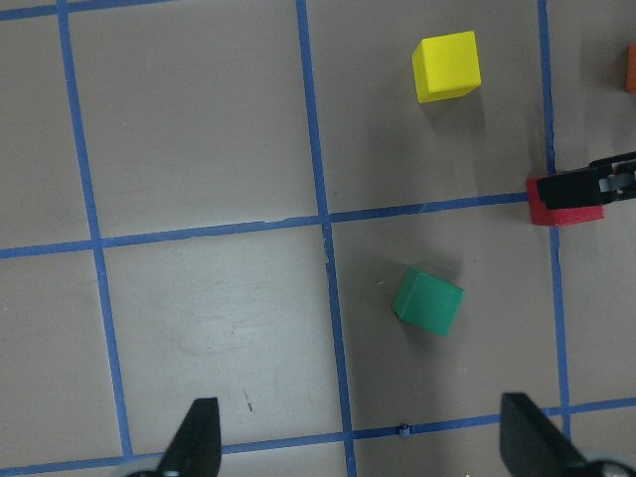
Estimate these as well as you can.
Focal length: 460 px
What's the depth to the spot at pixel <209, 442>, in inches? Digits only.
5.2
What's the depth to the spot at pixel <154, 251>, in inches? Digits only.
19.1
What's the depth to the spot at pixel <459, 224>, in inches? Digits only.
19.2
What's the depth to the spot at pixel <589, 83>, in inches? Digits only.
18.8
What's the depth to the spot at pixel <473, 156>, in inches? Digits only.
19.0
